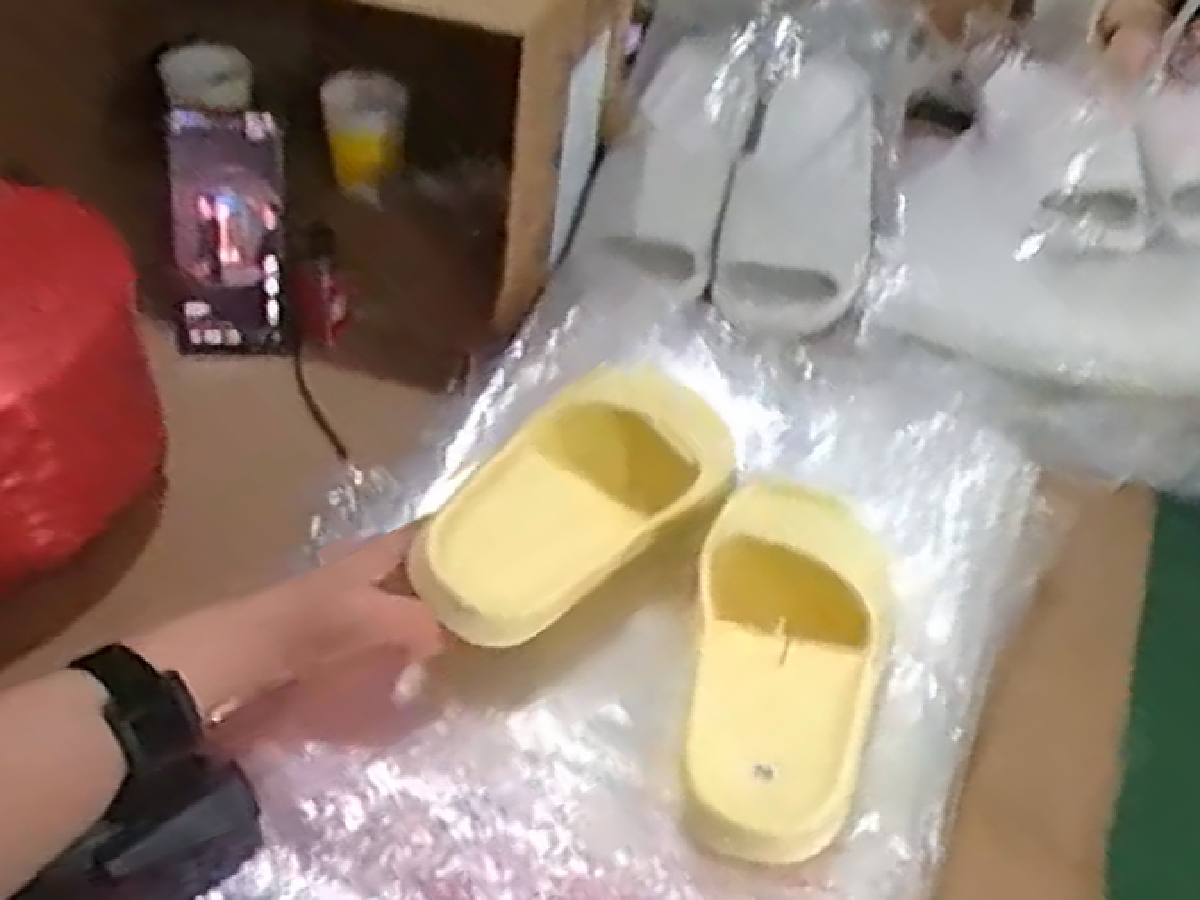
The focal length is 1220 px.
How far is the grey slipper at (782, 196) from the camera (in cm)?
92.0
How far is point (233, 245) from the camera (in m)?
0.762
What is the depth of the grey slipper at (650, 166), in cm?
90.3
